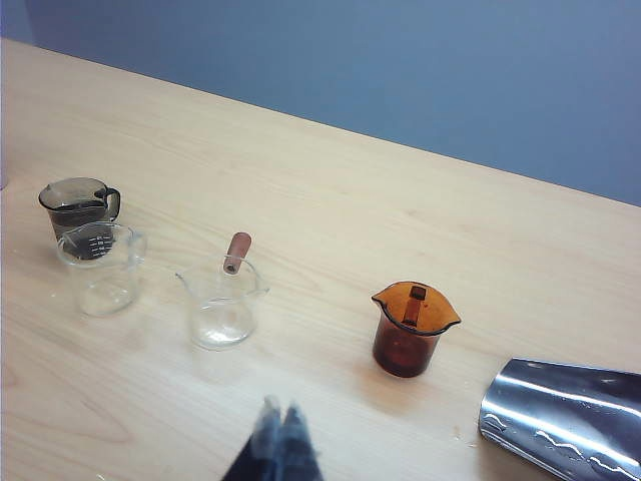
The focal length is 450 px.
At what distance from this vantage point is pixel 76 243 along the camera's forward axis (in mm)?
436

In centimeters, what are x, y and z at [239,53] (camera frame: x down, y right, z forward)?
(-30.9, -14.4, 76.2)

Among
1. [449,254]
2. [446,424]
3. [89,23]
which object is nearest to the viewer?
[446,424]

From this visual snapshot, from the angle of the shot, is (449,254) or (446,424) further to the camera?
(449,254)

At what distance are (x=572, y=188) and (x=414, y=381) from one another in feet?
1.564

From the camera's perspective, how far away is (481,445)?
348mm

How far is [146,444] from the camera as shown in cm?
31.8

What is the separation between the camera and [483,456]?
34.1 cm

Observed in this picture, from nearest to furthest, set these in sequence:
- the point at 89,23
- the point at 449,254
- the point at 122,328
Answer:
the point at 122,328, the point at 449,254, the point at 89,23

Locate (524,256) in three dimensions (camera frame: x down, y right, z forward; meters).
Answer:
(0.020, 0.237, 0.548)

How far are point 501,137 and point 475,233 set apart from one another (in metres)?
0.206

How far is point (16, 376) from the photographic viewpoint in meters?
0.346

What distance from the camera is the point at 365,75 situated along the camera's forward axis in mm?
708

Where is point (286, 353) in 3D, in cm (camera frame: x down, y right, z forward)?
(9.9, -3.4, 39.3)

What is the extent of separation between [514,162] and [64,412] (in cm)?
65.7

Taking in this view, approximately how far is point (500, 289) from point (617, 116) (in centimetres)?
32.9

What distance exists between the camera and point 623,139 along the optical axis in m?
0.635

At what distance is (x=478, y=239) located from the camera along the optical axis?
563 mm

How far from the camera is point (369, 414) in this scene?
357 millimetres

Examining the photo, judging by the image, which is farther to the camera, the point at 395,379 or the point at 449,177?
the point at 449,177

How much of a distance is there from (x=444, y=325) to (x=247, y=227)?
0.260 meters

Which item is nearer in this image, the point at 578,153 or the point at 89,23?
the point at 578,153

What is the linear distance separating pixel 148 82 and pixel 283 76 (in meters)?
0.262
